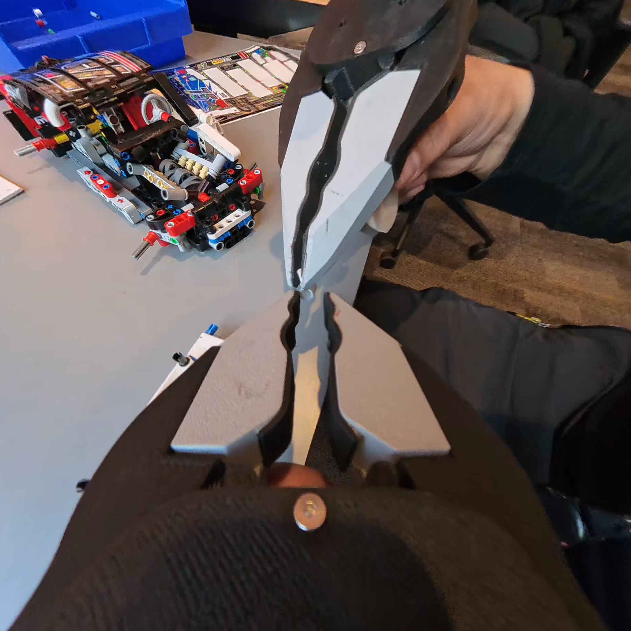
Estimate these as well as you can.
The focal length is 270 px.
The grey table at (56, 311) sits 18 cm from the camera.
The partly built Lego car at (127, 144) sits 19 cm from the camera.
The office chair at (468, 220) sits 107 cm from the camera.
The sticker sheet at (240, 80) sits 36 cm from the camera.
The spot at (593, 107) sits 17 cm from the camera.
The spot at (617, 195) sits 19 cm from the camera.
